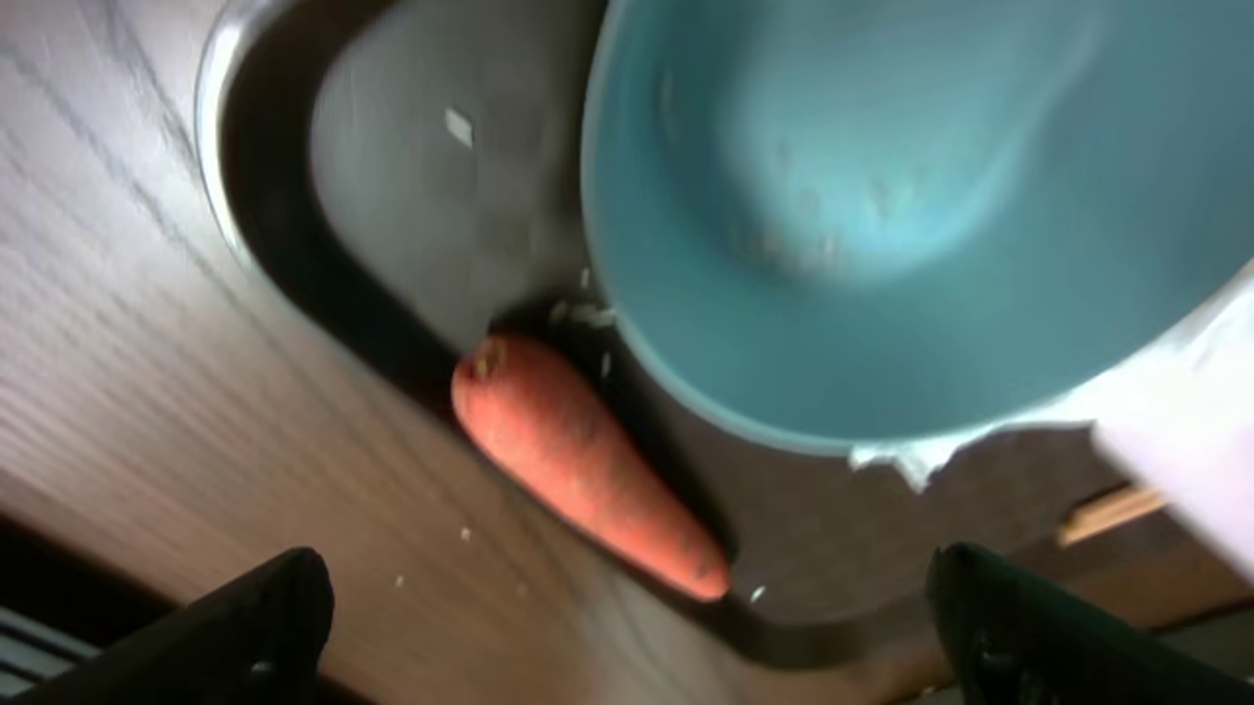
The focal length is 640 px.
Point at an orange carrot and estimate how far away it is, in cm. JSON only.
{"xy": [533, 414], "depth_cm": 14.5}
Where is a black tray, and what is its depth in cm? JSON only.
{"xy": [451, 257], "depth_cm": 14.7}
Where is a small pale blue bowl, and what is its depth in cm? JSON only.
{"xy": [921, 188], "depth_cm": 14.3}
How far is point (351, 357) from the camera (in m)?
0.164
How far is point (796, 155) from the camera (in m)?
0.137
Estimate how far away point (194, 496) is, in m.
0.191
